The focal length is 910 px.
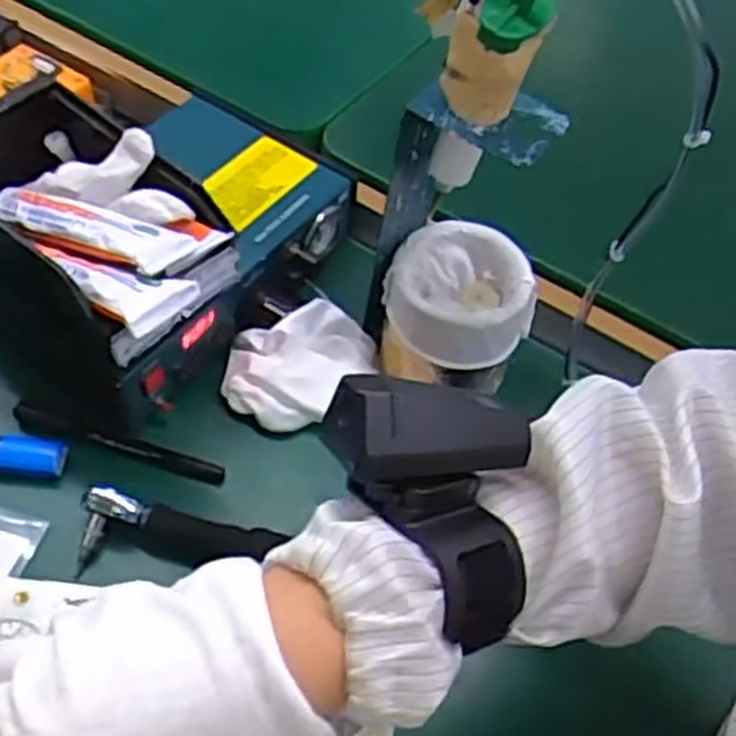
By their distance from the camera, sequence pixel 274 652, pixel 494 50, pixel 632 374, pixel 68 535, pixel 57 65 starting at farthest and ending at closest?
pixel 57 65
pixel 632 374
pixel 68 535
pixel 494 50
pixel 274 652

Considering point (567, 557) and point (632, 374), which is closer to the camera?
point (567, 557)

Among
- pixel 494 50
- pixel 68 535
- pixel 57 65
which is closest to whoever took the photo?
pixel 494 50

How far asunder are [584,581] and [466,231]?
0.980 feet

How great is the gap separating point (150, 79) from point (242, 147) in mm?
116

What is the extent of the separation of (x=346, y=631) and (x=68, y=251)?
13.05 inches

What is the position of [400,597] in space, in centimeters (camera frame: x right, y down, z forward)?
(1.0, 6.9, 27.5)

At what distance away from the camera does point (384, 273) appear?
0.562 meters

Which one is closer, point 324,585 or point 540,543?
point 324,585

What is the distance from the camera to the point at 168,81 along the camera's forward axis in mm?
715

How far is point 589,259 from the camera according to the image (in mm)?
746

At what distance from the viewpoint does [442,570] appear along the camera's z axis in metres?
0.296

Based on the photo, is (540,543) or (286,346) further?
(286,346)

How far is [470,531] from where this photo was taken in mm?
308

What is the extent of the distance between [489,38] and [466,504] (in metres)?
0.211

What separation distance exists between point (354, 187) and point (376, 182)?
2.4cm

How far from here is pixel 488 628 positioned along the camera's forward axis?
302mm

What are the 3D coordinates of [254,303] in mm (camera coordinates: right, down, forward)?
(-74, -42, 597)

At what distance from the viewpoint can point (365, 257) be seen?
0.669 meters

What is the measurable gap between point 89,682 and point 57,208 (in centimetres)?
33.9

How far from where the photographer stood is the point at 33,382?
0.587 m

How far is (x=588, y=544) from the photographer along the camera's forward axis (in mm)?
308

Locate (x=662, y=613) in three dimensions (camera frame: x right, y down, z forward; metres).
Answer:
(0.108, 0.090, 0.332)
